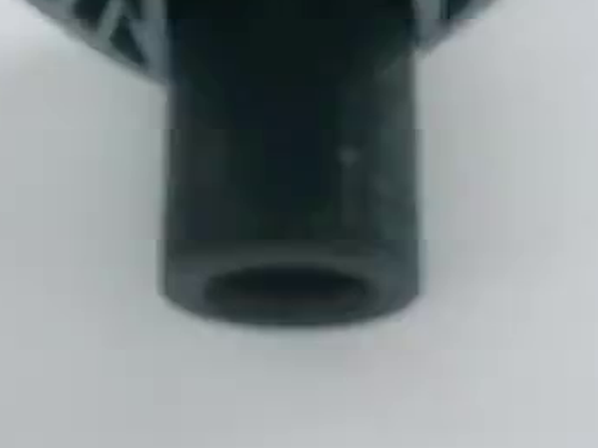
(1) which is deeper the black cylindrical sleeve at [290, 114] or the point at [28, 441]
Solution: point at [28, 441]
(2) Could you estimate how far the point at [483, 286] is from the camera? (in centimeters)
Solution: 14
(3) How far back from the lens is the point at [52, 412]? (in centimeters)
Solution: 15
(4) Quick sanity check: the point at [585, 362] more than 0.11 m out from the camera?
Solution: yes
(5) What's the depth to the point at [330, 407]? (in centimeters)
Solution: 15
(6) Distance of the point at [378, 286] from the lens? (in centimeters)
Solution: 9
